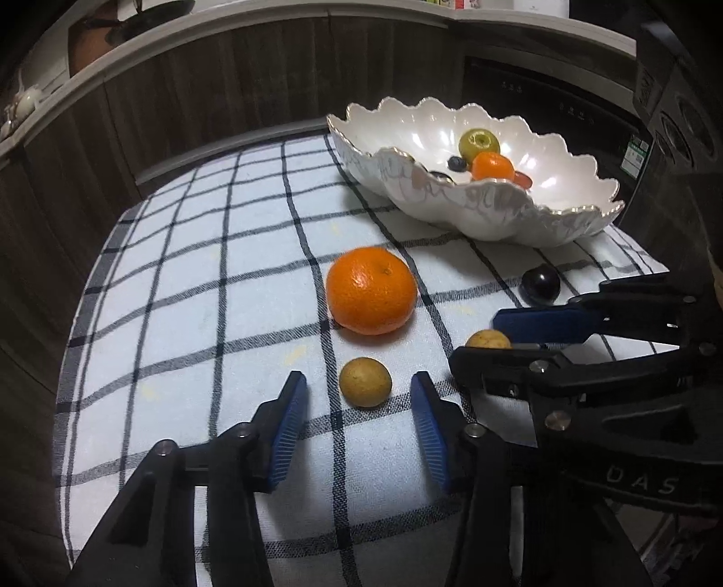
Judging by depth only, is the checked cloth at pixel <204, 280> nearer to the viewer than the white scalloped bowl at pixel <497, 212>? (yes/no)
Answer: No.
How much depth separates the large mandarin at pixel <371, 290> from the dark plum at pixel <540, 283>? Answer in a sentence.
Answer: The additional distance from the camera to the dark plum at pixel <540, 283>, beyond the large mandarin at pixel <371, 290>, is 2.2 cm.
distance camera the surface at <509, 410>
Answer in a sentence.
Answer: The depth of the surface at <509, 410> is 11.5 cm.
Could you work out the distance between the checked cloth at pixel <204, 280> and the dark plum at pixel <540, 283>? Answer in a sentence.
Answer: The actual distance between the checked cloth at pixel <204, 280> and the dark plum at pixel <540, 283> is close to 22.3 cm.
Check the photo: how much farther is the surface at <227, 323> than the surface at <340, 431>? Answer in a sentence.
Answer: The distance from the camera to the surface at <227, 323> exceeds that to the surface at <340, 431> by 3.6 cm.
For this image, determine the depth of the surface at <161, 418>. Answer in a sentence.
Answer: In camera coordinates, the surface at <161, 418> has a depth of 11.0 cm.
